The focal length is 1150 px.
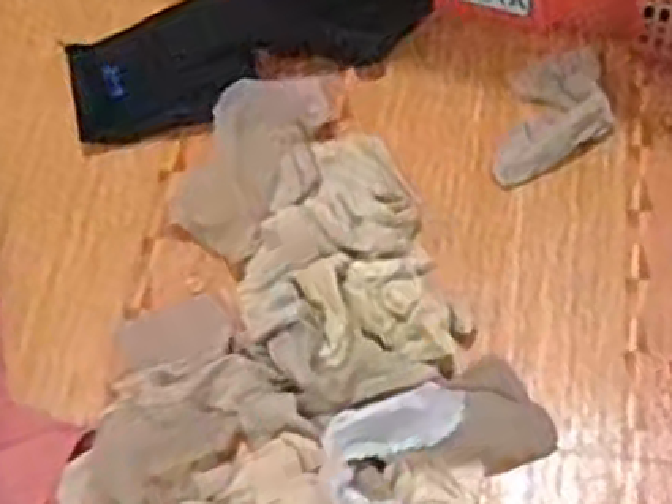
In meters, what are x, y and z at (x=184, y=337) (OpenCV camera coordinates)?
(-0.087, 0.051, 0.688)

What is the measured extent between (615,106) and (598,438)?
0.22 metres

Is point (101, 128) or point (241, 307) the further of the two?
point (101, 128)

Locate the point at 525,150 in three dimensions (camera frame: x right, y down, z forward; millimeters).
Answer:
(121, -64, 729)

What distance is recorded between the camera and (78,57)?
2.623 ft

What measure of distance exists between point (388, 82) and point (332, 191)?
0.10 meters

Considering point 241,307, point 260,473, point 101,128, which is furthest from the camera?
point 101,128

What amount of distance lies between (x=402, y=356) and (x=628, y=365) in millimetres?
133

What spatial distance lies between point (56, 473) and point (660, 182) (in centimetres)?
39.9

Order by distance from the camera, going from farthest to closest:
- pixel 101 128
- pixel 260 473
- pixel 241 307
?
1. pixel 101 128
2. pixel 241 307
3. pixel 260 473

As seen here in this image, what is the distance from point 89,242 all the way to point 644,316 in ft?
1.12

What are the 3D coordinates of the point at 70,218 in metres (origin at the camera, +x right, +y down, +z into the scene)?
(-0.161, -0.019, 0.740)

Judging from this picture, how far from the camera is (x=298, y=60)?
30.87 inches

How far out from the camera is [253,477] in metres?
0.62

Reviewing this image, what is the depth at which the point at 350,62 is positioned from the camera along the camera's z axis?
30.77 inches

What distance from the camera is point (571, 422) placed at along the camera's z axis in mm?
643

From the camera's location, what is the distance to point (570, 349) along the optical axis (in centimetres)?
66.6

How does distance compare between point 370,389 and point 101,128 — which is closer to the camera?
point 370,389

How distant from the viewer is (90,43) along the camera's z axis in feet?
2.64

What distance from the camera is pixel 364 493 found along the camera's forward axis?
1.945 feet

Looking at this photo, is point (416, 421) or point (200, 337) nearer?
point (416, 421)

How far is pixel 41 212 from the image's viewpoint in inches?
29.24

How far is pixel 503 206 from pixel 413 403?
0.515 feet
